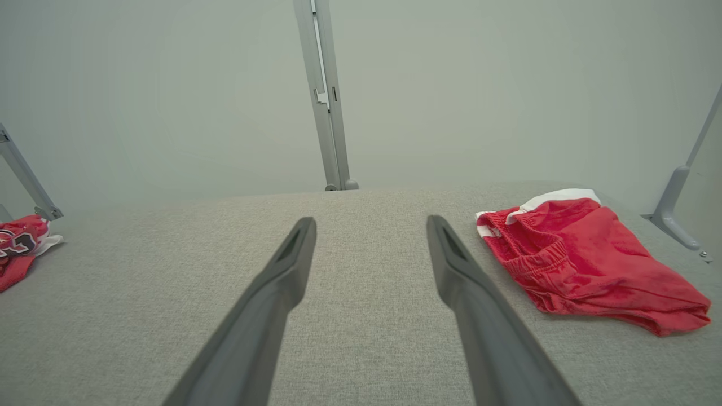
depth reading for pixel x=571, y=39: 23.8in.
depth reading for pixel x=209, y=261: 13.2in.
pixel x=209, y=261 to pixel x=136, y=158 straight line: 27.9in.
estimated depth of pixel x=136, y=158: 32.0in.
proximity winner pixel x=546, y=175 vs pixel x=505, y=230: Pixel x=505, y=230.
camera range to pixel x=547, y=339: 8.6in.
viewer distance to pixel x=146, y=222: 17.6in.
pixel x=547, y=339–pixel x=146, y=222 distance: 21.8in.
